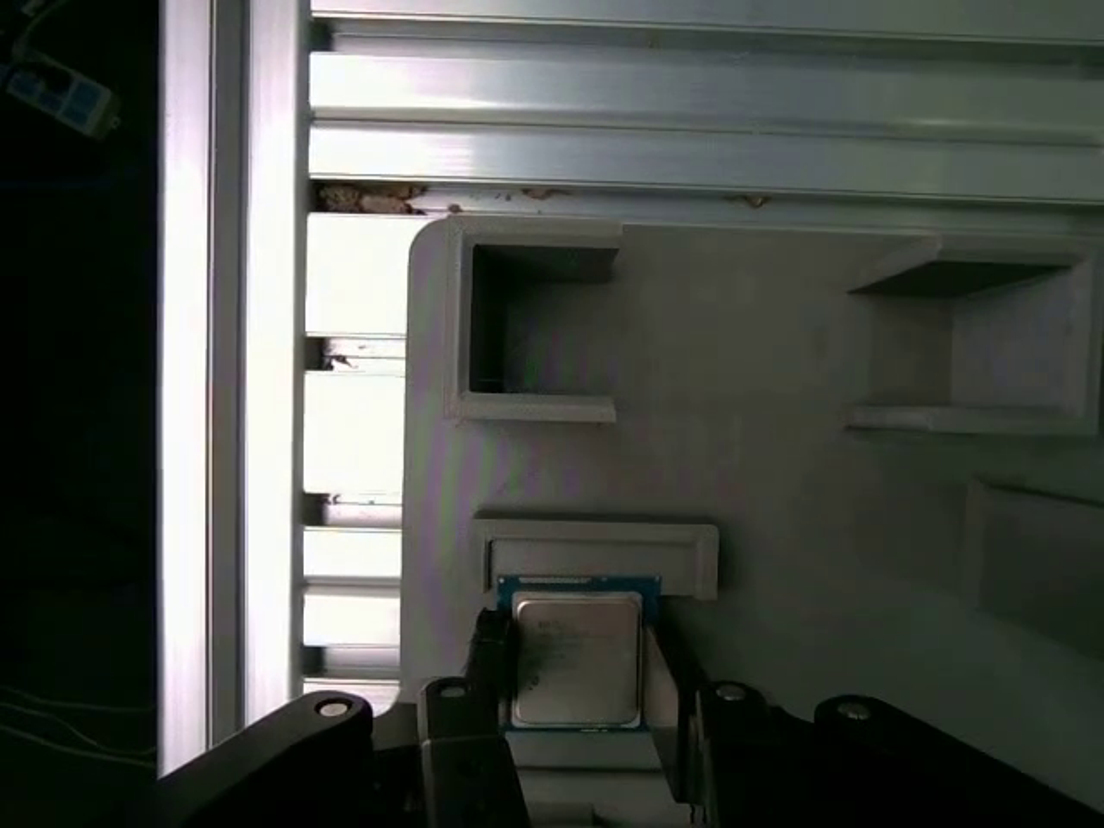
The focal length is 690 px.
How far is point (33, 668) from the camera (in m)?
1.015
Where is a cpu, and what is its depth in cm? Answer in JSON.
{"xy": [578, 663], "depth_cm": 15.5}
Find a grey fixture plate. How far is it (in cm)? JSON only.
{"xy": [777, 433], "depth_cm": 16.9}
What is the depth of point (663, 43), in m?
0.172
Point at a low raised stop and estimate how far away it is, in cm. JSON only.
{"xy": [595, 549], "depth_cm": 15.9}
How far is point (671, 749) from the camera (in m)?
0.121
